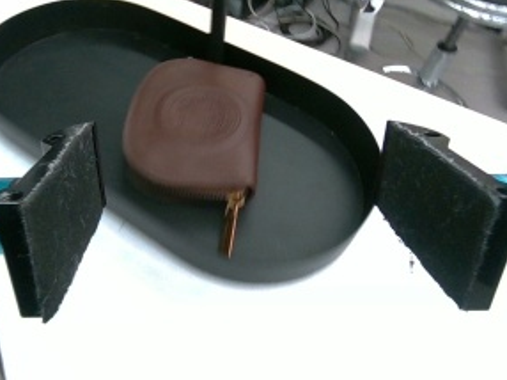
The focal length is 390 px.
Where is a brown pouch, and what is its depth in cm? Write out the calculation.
Location: (192, 128)
Endpoints: (123, 136), (256, 167)
Size in the image = sqrt((256 - 123)^2 + (167 - 136)^2) = 137 px
Real size ≈ 8.1 cm
Distance = focal length * real size / size in the image = 390 * 8.1 / 137 = 23.1 cm
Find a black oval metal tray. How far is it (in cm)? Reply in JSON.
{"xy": [64, 59], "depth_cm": 31.5}
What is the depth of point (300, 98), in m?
0.28
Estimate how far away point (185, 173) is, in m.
0.22
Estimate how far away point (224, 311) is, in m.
0.20
